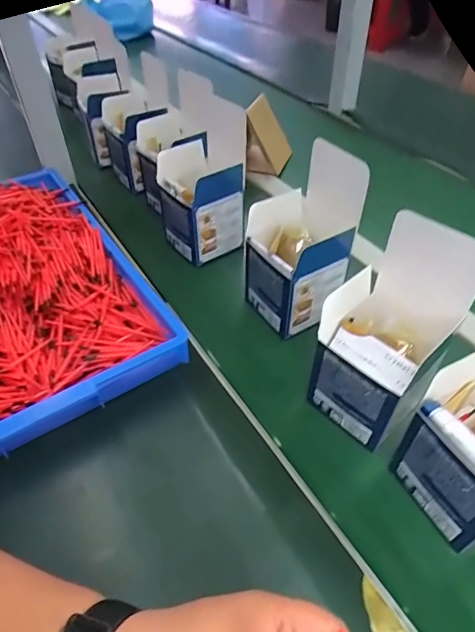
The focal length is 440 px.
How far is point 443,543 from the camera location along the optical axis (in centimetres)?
36.0

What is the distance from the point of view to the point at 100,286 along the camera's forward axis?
0.499 metres

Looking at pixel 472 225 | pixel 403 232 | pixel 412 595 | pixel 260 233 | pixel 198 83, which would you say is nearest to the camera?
pixel 403 232

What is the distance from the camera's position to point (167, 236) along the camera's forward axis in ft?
2.056

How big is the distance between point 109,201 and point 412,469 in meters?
0.666

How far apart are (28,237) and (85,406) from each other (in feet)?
0.808

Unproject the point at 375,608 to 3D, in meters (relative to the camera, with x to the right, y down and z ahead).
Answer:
(0.098, 0.207, 0.311)

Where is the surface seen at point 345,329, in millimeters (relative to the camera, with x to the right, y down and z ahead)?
(96, 12, 389)

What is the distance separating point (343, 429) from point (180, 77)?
50.7 cm

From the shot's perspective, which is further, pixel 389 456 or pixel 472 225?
pixel 472 225

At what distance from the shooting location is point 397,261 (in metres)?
0.375

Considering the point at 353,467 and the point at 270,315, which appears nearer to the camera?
the point at 353,467

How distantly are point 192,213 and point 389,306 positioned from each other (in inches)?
10.38

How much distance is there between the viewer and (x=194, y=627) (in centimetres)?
23.6

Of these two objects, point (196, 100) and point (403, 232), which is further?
point (196, 100)

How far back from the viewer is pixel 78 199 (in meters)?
0.606

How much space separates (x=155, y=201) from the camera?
2.299 ft

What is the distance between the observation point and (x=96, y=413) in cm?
42.5

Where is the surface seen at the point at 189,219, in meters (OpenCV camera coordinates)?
(-0.060, -0.121, 0.550)

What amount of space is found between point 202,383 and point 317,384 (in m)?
0.123

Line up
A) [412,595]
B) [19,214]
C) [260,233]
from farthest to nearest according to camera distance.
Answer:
[19,214], [260,233], [412,595]

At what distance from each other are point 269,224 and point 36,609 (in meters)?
0.389

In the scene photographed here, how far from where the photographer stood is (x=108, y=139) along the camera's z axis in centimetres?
77.4
